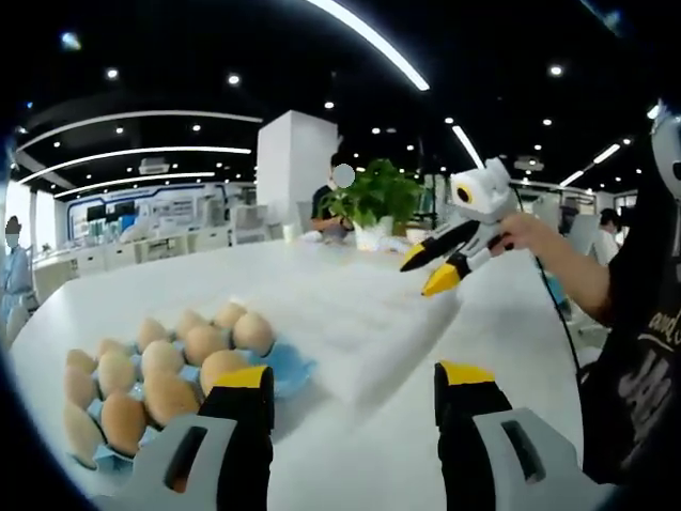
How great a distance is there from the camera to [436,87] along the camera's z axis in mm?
2514

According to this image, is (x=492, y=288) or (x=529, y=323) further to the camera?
(x=492, y=288)

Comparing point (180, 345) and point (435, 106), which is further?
point (435, 106)

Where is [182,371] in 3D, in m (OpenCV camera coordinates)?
(-0.122, 0.087, 0.125)

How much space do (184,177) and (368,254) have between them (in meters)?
6.224

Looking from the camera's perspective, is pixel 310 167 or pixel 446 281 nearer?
pixel 446 281

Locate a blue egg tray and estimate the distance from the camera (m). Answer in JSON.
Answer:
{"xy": [285, 373], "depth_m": 0.160}

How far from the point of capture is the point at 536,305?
0.963 ft

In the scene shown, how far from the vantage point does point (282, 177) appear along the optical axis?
3336 mm

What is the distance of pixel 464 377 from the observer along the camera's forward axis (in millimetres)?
79

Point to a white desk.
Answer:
[352, 469]

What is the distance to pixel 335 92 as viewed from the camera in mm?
2957

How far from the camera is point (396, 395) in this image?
0.163 meters

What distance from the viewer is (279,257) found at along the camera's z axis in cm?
74.3

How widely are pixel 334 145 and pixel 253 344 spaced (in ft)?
13.689

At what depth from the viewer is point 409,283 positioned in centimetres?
36.8

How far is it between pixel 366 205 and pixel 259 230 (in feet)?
8.387

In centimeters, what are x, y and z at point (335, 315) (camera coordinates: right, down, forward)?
(-0.6, 7.0, 25.6)

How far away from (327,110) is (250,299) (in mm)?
4146
